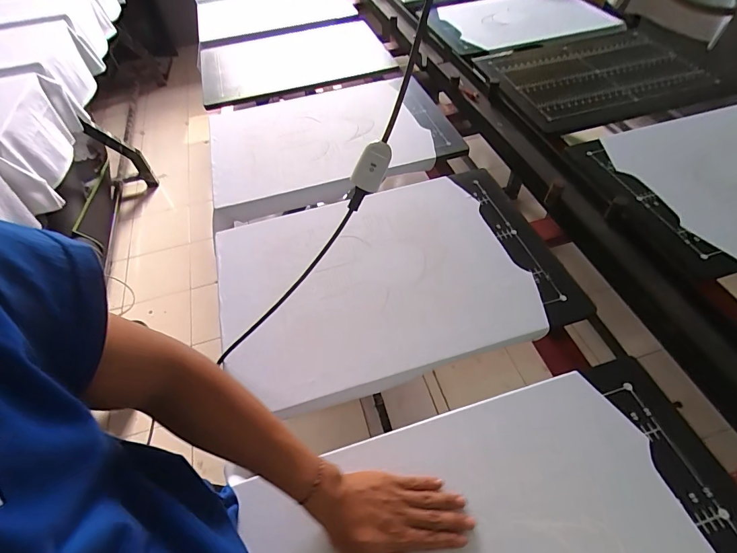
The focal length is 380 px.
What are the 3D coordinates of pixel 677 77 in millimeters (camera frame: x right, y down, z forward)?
(849, -546, 1032)

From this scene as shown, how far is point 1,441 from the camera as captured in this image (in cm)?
18.6

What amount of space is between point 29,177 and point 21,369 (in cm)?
126.8

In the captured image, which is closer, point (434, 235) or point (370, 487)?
point (370, 487)

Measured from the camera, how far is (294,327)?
2.018ft

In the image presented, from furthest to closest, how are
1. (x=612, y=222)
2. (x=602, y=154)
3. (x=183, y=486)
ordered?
(x=602, y=154)
(x=612, y=222)
(x=183, y=486)

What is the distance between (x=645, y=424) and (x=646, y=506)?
0.372ft

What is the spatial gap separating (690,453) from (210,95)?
1.433 metres

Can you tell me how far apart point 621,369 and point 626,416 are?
0.067 meters

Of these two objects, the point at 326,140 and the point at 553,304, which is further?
the point at 326,140

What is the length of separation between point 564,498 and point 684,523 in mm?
127

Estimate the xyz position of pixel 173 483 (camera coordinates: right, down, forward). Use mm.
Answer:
(-182, 194, 351)

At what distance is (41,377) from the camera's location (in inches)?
8.58

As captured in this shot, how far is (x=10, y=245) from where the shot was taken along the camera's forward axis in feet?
0.775

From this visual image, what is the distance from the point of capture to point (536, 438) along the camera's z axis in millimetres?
476

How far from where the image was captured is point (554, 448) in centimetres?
46.8

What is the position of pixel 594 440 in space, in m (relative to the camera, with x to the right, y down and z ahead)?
(0.279, 0.202, 0.463)

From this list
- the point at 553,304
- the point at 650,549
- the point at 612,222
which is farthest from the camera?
the point at 612,222

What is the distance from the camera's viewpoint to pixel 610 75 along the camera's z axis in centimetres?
107.2

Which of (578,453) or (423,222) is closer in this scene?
(578,453)

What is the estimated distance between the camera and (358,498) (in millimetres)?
432

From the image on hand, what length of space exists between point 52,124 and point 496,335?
1731mm

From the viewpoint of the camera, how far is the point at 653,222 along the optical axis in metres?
0.690
